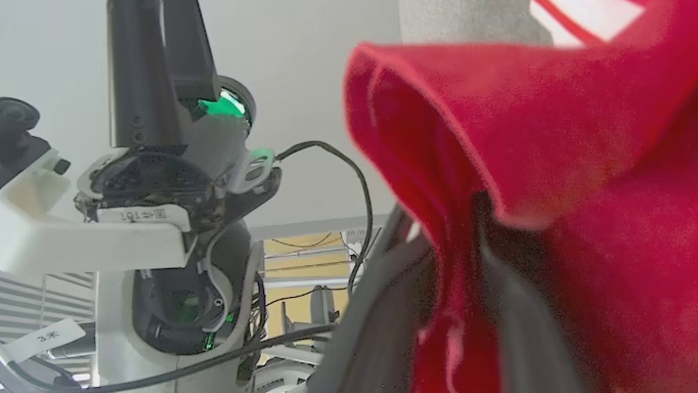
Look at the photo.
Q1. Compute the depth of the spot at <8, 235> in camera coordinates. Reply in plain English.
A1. In this image, the depth of the spot at <8, 235> is roughly 8.6 inches.

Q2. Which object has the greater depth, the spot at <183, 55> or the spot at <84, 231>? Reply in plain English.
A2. Of the spot at <183, 55> and the spot at <84, 231>, the more distant from the viewpoint is the spot at <183, 55>.

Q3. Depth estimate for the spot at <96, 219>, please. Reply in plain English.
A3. The spot at <96, 219> sits 8.2 inches from the camera.

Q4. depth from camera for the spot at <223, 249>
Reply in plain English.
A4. The spot at <223, 249> lies at roughly 10.7 inches from the camera.

